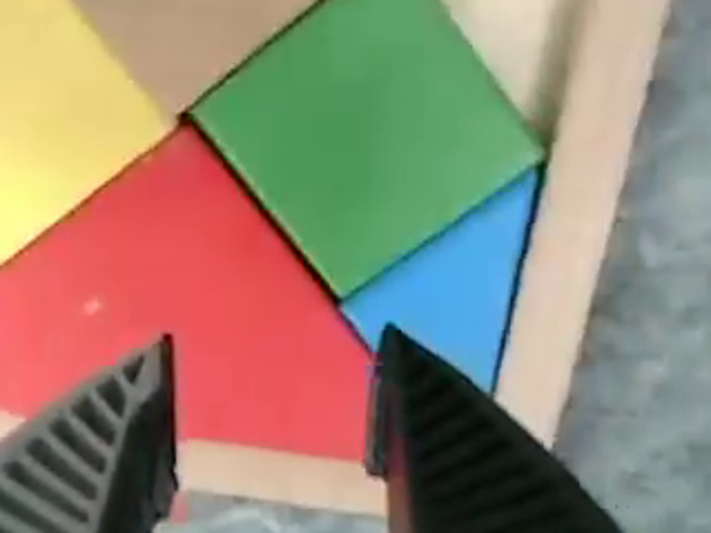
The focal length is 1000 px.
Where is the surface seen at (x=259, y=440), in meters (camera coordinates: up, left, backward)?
(-0.027, 0.015, -0.157)

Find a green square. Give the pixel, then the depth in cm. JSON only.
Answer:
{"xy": [366, 117], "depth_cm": 13.7}

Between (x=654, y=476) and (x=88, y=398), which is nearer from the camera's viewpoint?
(x=88, y=398)

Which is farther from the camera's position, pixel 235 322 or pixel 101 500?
pixel 235 322

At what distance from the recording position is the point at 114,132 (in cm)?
13.9

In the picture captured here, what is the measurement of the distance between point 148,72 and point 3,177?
1.05 inches

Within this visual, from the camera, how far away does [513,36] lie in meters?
0.142

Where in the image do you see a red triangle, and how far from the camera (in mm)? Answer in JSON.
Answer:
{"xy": [163, 293], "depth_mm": 147}

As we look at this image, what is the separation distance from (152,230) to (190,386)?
0.085 ft

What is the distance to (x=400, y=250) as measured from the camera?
0.144 meters

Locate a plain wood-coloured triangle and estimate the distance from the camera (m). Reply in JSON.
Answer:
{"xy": [181, 1], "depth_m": 0.132}

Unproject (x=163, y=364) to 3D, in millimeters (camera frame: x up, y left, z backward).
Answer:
(-11, 22, -117)

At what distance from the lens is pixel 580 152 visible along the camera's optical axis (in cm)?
14.0

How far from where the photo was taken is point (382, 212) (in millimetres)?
142

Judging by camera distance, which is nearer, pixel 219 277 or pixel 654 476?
pixel 219 277

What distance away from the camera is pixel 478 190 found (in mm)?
141

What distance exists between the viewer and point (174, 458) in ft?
0.387

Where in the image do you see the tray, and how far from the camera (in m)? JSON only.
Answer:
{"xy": [649, 23], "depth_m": 0.134}

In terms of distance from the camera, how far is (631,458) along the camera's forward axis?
0.555 feet

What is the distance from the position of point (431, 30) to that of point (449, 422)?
53 millimetres

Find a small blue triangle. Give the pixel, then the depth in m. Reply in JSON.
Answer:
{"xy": [460, 293], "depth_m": 0.148}
